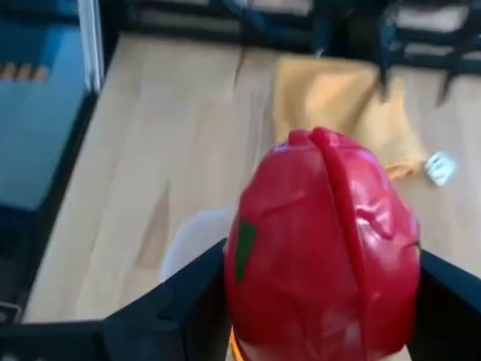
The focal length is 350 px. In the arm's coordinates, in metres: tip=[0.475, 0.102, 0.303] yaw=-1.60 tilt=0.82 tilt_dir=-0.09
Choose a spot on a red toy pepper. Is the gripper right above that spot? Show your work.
Red toy pepper: pixel (322, 255)
Where the gripper would land: (317, 253)
Offset right in the image ≈ -0.005 m
Offset up in the image ≈ -0.011 m
Image right, in the arm's axes = (cos(yaw), sin(yaw)) = (cos(-1.60), sin(-1.60)) = (-0.029, -1.000)
Image up, in the arm's axes = (-sin(yaw), cos(yaw)) = (1.000, -0.029)
Move = offset right × image right + offset up × image up = -0.005 × (-0.029, -1.000) + (-0.011) × (1.000, -0.029) = (-0.011, 0.005) m
New position = tip + move = (0.475, 0.102) + (-0.011, 0.005) = (0.464, 0.107) m
Length of the move = √((-0.011)² + 0.005²) = 0.012 m
Lined up (within 0.02 m)? 0.012 < 0.02, so yes
